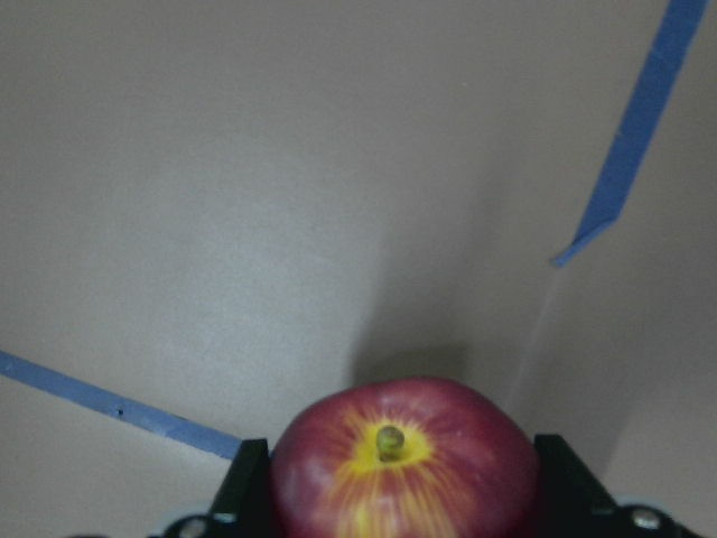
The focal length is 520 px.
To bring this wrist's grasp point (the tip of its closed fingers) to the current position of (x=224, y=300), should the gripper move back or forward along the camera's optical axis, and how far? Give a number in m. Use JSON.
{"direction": "forward", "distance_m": 0.020}

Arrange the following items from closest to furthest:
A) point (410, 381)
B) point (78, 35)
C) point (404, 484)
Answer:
point (404, 484)
point (410, 381)
point (78, 35)

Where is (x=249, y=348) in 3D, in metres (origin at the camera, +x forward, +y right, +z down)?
(0.182, -0.039, 0.028)

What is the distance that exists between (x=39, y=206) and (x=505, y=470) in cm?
17.7

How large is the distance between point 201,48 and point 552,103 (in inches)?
4.32

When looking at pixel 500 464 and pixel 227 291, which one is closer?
pixel 500 464

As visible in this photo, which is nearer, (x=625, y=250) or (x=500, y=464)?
(x=500, y=464)

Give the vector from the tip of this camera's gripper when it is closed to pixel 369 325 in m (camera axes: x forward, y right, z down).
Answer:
(0.013, -0.009, -0.039)

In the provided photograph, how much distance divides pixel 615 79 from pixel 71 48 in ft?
0.565

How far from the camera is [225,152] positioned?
0.560 ft

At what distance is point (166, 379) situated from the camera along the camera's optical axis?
0.191 meters

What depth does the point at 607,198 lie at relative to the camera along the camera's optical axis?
0.153 metres

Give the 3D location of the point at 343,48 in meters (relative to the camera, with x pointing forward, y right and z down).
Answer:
(0.158, -0.005, -0.067)

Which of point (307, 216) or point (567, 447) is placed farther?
point (307, 216)

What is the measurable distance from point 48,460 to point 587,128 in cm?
23.0

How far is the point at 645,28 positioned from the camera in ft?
0.469

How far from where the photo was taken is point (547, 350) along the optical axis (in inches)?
6.46

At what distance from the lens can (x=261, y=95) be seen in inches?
6.51

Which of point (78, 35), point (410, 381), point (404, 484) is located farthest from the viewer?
point (78, 35)

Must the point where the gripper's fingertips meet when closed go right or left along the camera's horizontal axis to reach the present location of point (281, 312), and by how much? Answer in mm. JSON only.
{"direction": "left", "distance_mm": 39}

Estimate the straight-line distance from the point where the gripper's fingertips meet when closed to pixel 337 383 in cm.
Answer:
3.3

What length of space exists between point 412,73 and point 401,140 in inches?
0.78

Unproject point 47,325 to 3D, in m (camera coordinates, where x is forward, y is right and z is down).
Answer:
(0.195, -0.118, 0.021)

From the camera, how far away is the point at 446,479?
123 millimetres

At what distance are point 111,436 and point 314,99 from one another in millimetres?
147

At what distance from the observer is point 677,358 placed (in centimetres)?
15.8

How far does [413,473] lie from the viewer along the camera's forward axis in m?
0.124
